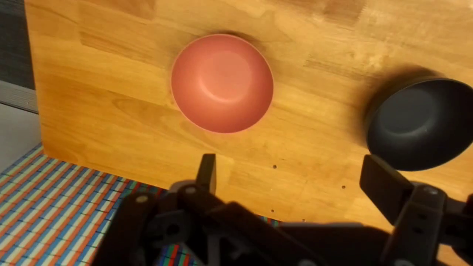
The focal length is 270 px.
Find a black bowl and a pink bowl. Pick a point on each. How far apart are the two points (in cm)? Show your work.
Black bowl: pixel (421, 123), depth ≈ 50.5 cm
Pink bowl: pixel (223, 83), depth ≈ 50.4 cm
Gap across the image ≈ 37.7 cm
Depth gap = 50.5 - 50.4 = 0.1 cm
Total distance = √(gap across the image² + depth gap²) = √(37.7² + 0.1²) = 37.7 cm
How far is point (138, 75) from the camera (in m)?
0.52
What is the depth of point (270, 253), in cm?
7.2
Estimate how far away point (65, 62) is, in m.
0.52
